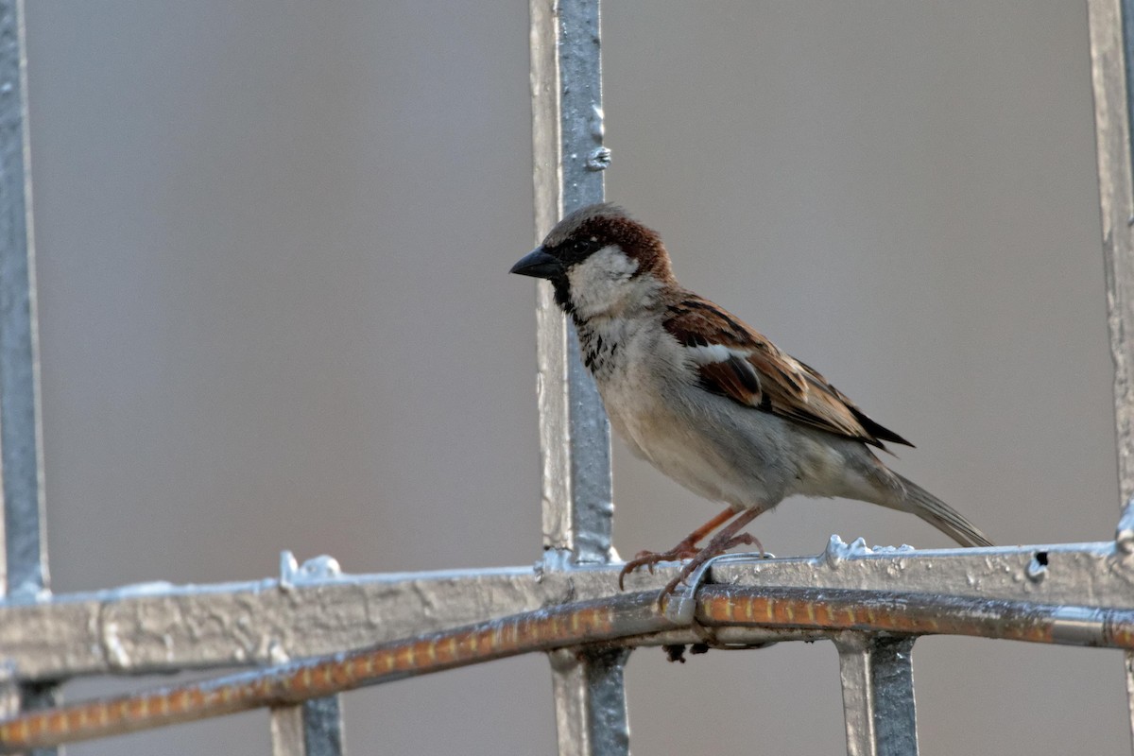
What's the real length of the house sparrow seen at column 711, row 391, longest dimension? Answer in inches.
around 5.5 in

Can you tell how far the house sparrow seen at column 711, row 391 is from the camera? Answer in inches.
around 20.6 in

